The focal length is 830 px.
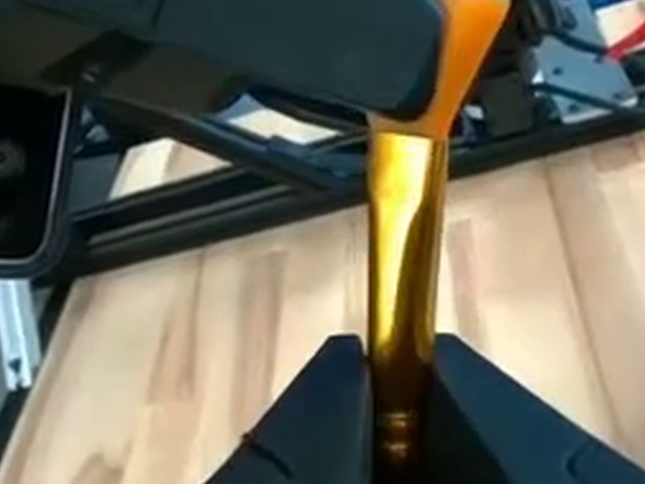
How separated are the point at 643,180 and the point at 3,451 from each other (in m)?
0.446

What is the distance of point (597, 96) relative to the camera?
0.558m

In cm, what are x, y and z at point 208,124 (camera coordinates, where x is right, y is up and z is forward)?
(-8.0, 8.3, 58.5)

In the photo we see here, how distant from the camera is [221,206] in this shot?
2.109 ft

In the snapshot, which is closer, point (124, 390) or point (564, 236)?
point (564, 236)

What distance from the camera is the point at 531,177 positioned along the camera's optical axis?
0.565 m

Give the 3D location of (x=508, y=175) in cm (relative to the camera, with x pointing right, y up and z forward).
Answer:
(12.8, 4.6, 57.6)

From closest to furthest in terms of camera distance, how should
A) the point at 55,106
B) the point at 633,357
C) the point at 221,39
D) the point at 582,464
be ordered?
the point at 582,464, the point at 221,39, the point at 55,106, the point at 633,357

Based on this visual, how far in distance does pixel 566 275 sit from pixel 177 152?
0.408 metres

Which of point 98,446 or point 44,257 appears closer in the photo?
point 44,257

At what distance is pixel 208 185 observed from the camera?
0.667 metres

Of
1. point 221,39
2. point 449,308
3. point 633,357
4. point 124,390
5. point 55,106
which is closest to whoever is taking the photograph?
point 221,39

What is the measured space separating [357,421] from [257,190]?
0.566 m

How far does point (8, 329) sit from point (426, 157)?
562 mm

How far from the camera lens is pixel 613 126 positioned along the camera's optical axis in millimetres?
560

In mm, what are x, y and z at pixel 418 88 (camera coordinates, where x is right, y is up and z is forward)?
(10, 15, 84)

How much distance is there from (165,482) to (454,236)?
236 millimetres

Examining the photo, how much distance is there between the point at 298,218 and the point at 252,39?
531 mm

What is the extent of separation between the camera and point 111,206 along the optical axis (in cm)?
69.6

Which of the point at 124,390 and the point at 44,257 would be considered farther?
the point at 124,390

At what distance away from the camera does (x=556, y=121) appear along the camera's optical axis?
0.565 metres

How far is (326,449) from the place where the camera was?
7.3cm

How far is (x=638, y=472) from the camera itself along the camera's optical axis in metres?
0.069
